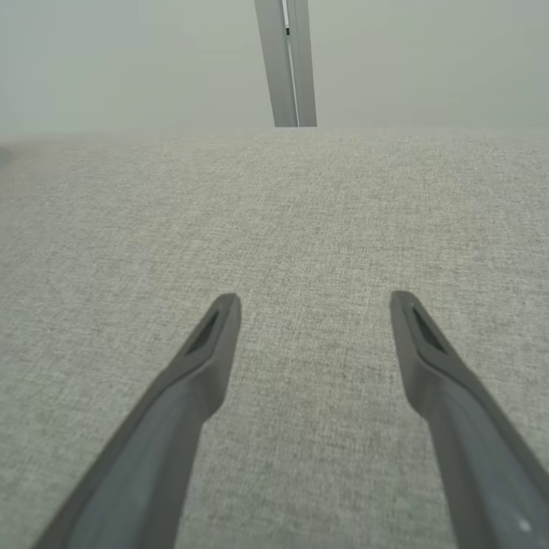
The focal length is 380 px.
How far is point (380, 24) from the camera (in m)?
0.501
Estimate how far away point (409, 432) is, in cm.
10.7
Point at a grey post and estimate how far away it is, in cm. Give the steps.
Pixel: (286, 61)
Edges: (264, 65), (311, 61)
Size in the image = sqrt((311 - 264)**2 + (65 - 61)**2) = 47 px
Physical size ~ 7.4 cm
Distance = focal length * physical size / size in the image = 380 * 7.4 / 47 = 59.8 cm
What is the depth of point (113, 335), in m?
0.146
